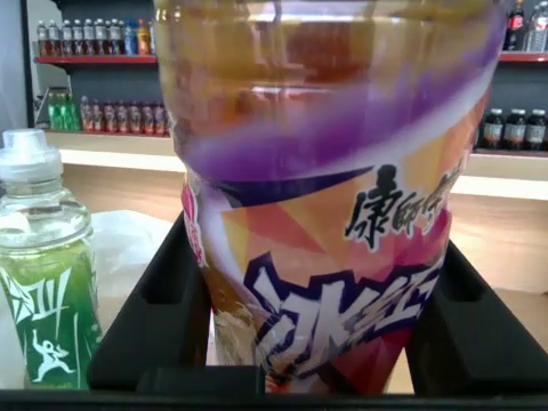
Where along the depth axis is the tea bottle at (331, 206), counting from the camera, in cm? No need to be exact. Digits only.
6

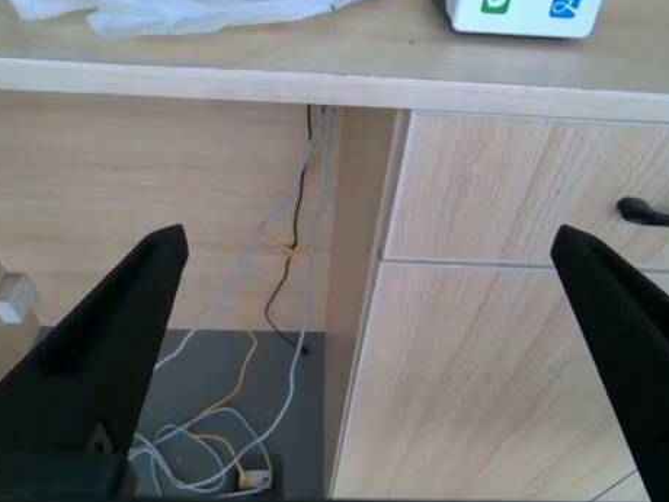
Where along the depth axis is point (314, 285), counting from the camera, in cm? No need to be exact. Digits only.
110

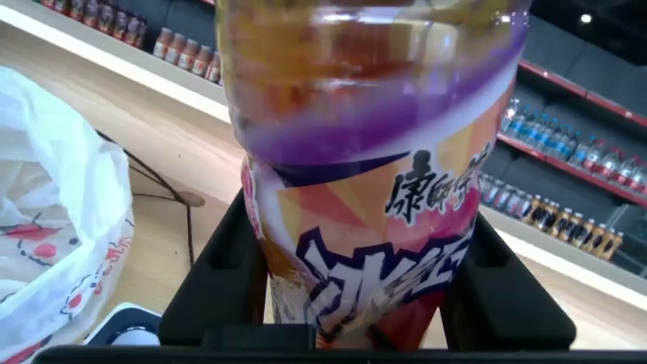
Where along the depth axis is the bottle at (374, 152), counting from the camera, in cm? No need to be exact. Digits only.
6

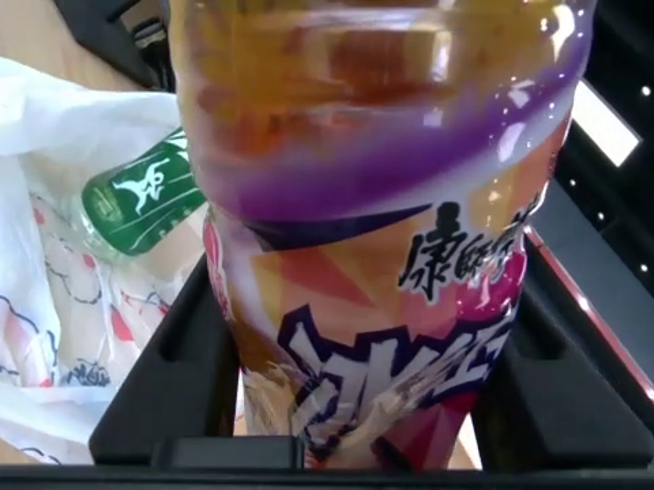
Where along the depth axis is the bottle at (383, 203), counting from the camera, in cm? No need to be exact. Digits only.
6

